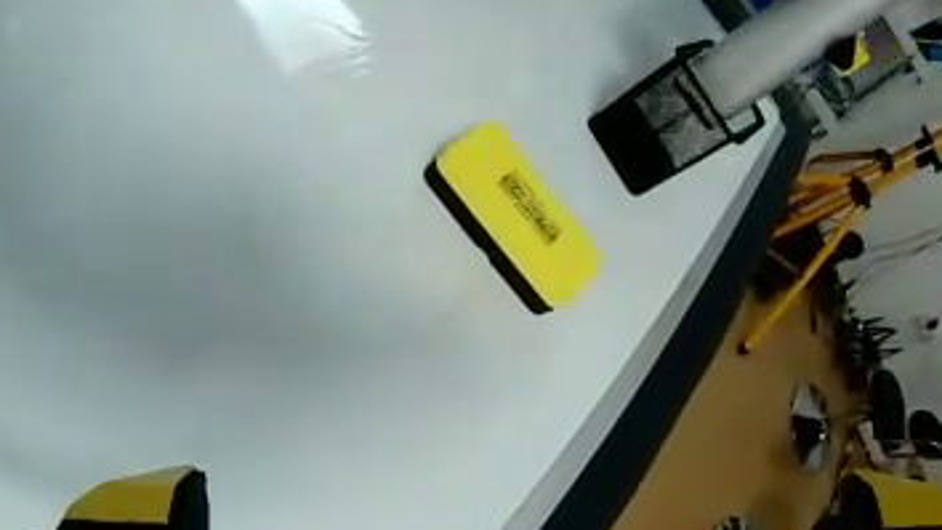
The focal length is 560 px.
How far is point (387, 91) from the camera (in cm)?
31.9
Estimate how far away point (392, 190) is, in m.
0.30
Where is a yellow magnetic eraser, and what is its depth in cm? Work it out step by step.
Location: (485, 179)
Edges: (455, 143), (576, 295)
Apparent size = √((576 - 455)² + (295 - 143)²) = 194 px
Actual size ≈ 10.9 cm
Depth = focal length · actual size / apparent size = 560 · 10.9 / 194 = 31.5 cm
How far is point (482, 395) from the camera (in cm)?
28.1
